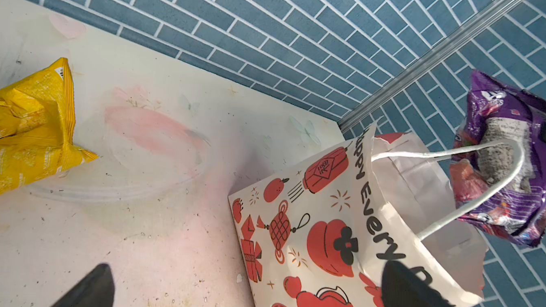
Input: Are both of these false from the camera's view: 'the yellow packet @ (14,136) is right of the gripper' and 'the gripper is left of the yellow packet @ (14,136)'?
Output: Yes.
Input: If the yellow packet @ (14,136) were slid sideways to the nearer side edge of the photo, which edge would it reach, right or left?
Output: Left.
